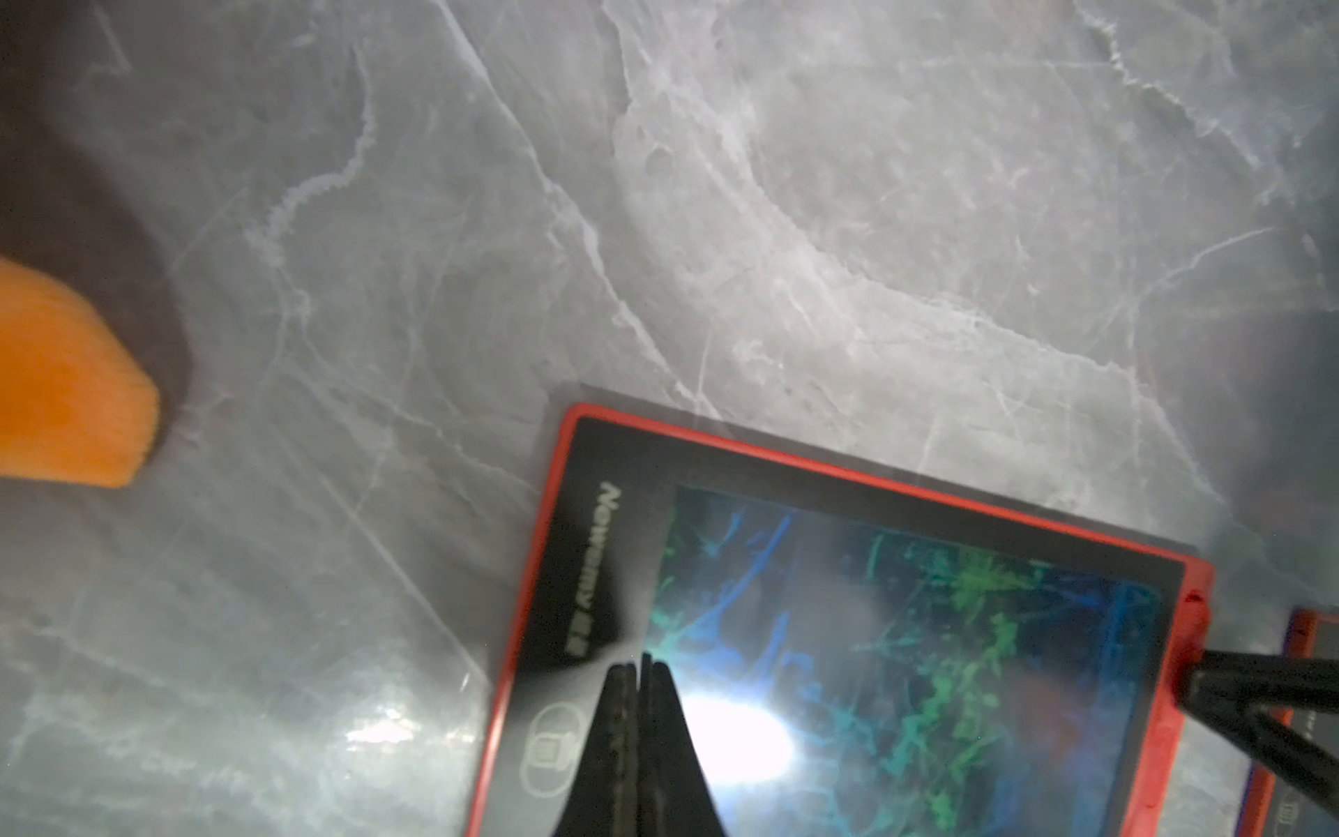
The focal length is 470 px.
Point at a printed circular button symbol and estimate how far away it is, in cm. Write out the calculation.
Position in the image: (555, 739)
Endpoints: (542, 798), (563, 702)
Span in pixels = √((563 - 542)² + (798 - 702)²) = 98 px
Real span ≈ 2.2 cm
Depth = focal length × real span / span in pixels = 470 × 2.2 / 98 = 10.6 cm
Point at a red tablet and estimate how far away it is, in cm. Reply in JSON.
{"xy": [927, 652], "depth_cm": 12.9}
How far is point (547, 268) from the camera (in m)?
0.103
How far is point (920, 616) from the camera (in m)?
0.127
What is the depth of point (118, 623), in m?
0.088
